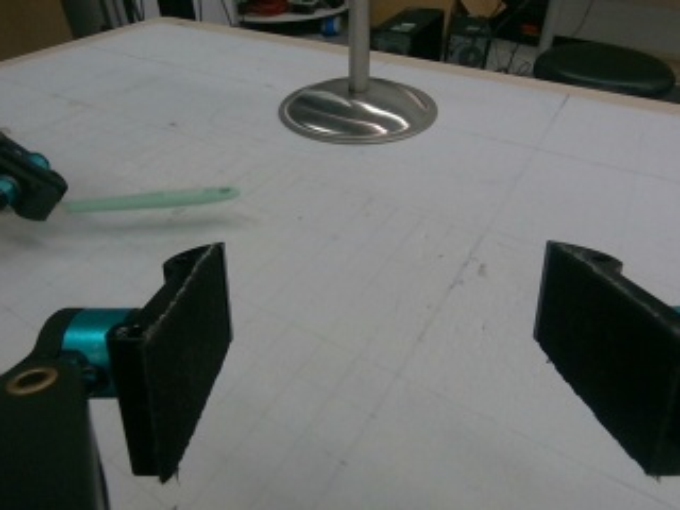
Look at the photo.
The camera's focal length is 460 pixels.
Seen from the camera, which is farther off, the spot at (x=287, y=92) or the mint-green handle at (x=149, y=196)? the spot at (x=287, y=92)
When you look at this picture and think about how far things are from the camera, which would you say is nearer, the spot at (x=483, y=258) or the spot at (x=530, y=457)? the spot at (x=530, y=457)
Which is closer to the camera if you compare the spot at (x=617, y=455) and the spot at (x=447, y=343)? the spot at (x=617, y=455)
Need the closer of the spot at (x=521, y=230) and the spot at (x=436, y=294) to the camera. the spot at (x=436, y=294)
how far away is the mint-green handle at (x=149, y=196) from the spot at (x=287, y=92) about 0.23 m
